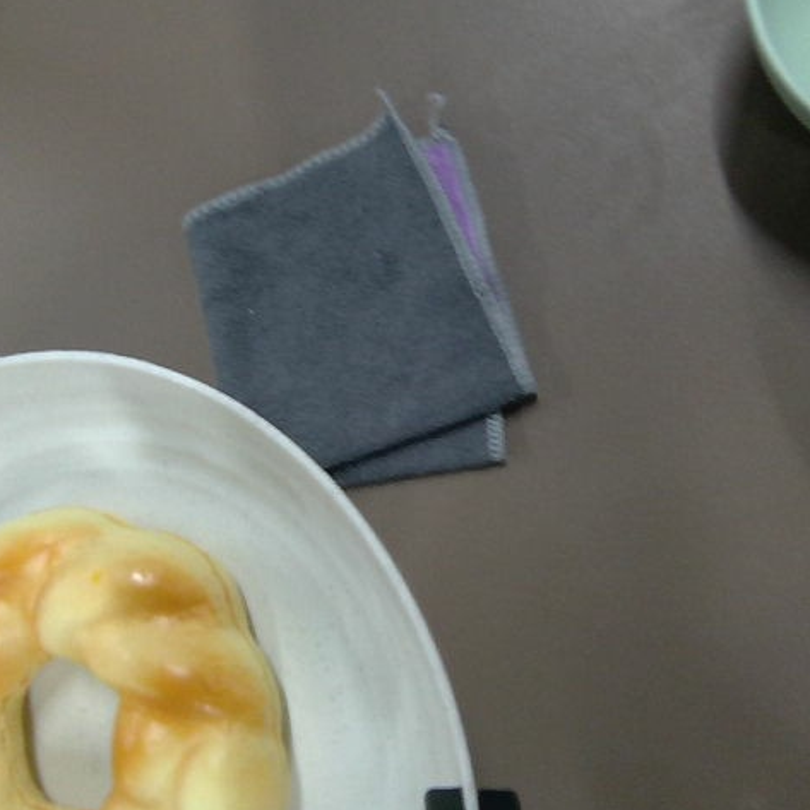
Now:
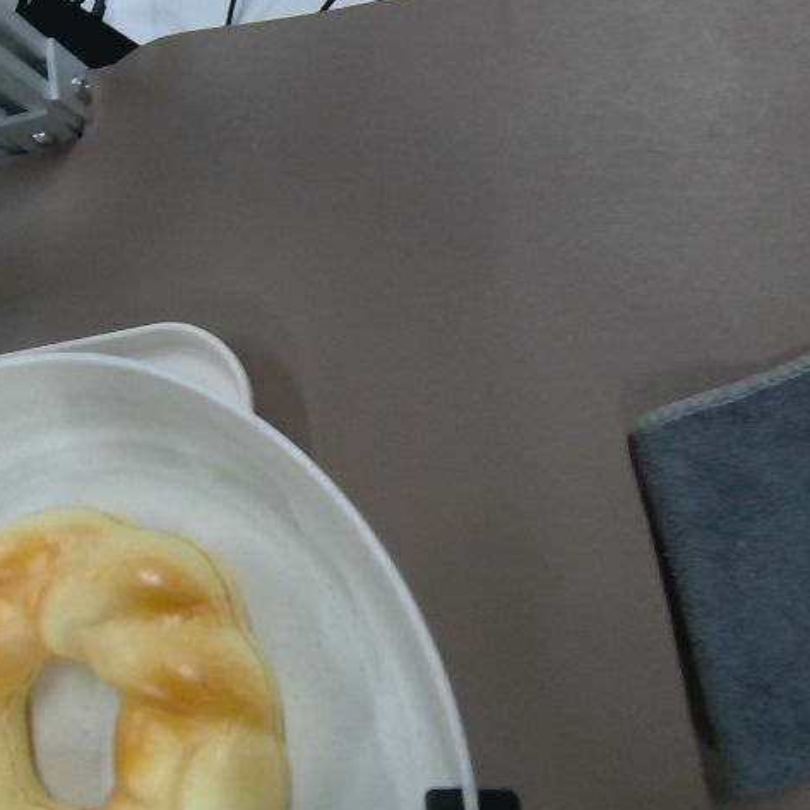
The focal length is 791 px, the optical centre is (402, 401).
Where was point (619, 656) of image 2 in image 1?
hidden
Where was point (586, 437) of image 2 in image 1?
[162, 244]
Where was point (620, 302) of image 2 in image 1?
[187, 133]
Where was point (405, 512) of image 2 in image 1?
[37, 316]
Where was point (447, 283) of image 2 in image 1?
[66, 130]
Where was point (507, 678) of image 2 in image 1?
hidden
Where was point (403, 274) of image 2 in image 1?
[34, 126]
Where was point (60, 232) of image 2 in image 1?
out of view
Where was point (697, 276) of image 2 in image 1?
[241, 106]
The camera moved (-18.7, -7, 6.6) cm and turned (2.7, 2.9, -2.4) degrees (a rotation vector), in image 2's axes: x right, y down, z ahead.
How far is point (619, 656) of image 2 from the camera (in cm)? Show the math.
In image 1: hidden, so can't triangulate
Depth by eye ≈ 27.2 cm
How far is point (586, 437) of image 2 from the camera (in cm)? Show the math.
In image 1: (162, 244)
Lens distortion: small
Without the rotation = (162, 244) rotated by (-2.7, -2.9, 2.4) degrees = (126, 269)
Parallax in x = 126 - 586 = -460 px
Pixels from centre = 126 - 402 = -276 px
Depth = (focal length * move right - pixels from centre * move ahead) / parallax = (791 * (-18.7) - (-276) * 6.6) / (-460) = (-14791.7 - (-1821.6)) / (-460) = -12970.1 / (-460) = 28.2 cm
